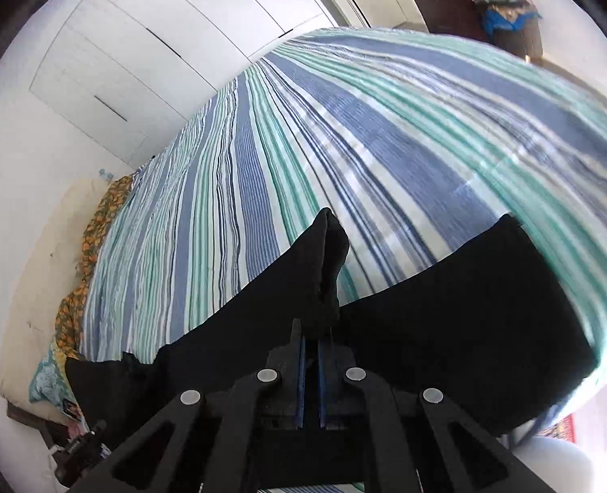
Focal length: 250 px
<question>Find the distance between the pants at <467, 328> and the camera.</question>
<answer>13.4 centimetres.</answer>
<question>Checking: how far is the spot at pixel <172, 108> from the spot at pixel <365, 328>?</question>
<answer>243.2 centimetres.</answer>
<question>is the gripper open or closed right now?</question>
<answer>the gripper looks closed, or very nearly so, with its fingers together.</answer>
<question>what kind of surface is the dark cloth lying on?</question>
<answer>a bed with a striped cover</answer>
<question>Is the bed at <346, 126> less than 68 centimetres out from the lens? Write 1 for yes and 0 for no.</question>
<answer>1</answer>
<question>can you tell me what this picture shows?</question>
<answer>a black gripper is over a piece of black clothing spread on a bed with a blue, green and white striped cover, with white cabinets behind it.</answer>
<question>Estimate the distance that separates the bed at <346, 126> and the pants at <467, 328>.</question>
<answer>30.9 centimetres.</answer>
